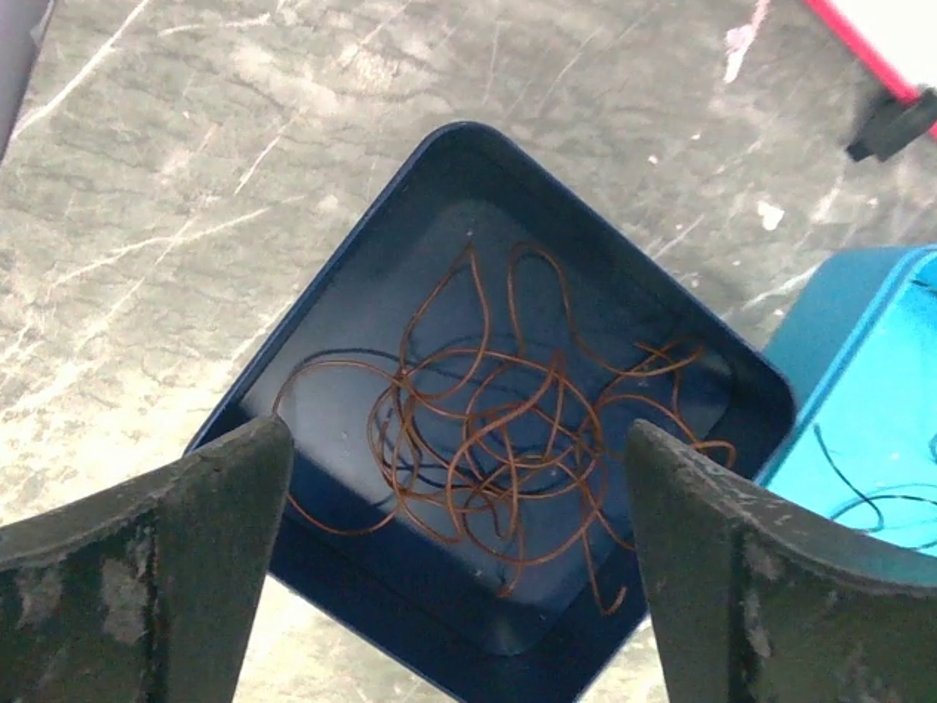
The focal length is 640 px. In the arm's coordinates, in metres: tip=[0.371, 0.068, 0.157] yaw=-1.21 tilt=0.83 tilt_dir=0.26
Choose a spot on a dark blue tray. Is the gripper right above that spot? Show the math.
Dark blue tray: pixel (521, 647)
Where the gripper would land: (432, 368)
Error right in the image: about 0.045 m
Error up in the image: about -0.138 m
Image right, in the arm's axes = (cos(yaw), sin(yaw)) = (cos(-1.21), sin(-1.21)) = (0.353, -0.936)
Image up, in the arm's axes = (-sin(yaw), cos(yaw)) = (0.936, 0.353)
Move = error right * image right + error up * image up = 0.045 * (0.353, -0.936) + (-0.138) * (0.936, 0.353) = (-0.113, -0.091) m
Goal = tip + move = (0.371, 0.068) + (-0.113, -0.091) = (0.258, -0.023) m
Length of the move = sqrt((-0.113)^2 + (-0.091)^2) = 0.145 m
Lined up (within 0.02 m)? 0.145 >= 0.02, so no
